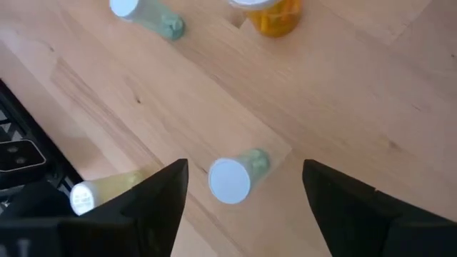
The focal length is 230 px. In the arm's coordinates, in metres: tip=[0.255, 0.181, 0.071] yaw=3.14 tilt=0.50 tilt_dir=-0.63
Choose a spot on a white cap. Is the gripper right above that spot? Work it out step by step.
White cap: pixel (229, 179)
Where the gripper would land: (282, 145)
Gap right in the picture ≈ -0.019 m
Gap up in the picture ≈ -0.013 m
Picture right, in the arm's axes = (cos(yaw), sin(yaw)) = (cos(3.14), sin(3.14)) = (-1.000, 0.002)
Picture up, in the arm's axes = (-sin(yaw), cos(yaw)) = (-0.002, -1.000)
Move = gap right × picture right + gap up × picture up = -0.019 × (-1.000, 0.002) + (-0.013) × (-0.002, -1.000) = (0.019, 0.013) m
New position = tip + move = (0.255, 0.181) + (0.019, 0.013) = (0.274, 0.194) m
Length of the move = √(0.019² + 0.013²) = 0.023 m
Lined up (within 0.02 m)? 0.023 ≥ 0.02, so no
